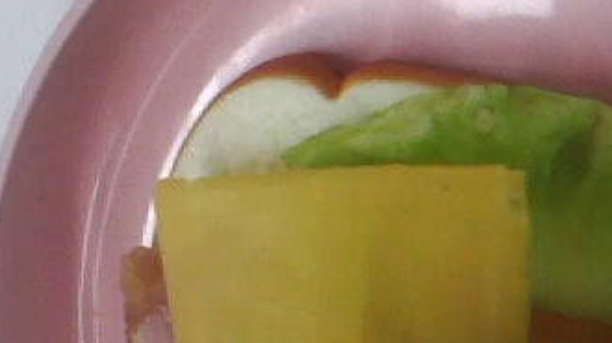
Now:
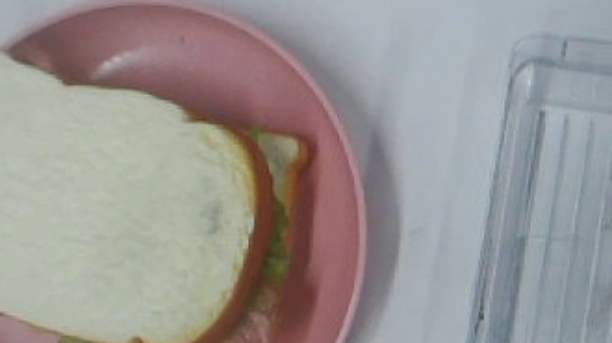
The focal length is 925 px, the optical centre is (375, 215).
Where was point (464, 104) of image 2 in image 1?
out of view
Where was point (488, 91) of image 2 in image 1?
out of view
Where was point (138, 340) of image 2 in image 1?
out of view
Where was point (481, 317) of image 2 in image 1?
out of view
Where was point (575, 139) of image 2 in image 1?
out of view
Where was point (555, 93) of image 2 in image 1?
out of view
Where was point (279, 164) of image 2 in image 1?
out of view
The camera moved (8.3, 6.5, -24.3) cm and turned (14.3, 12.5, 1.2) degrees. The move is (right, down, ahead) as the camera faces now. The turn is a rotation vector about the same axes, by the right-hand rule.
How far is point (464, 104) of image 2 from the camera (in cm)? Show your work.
Match in image 1: out of view, so can't triangulate
Estimated depth ≈ 41.7 cm
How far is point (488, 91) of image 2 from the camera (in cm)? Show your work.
Match in image 1: out of view, so can't triangulate
Estimated depth ≈ 41.6 cm
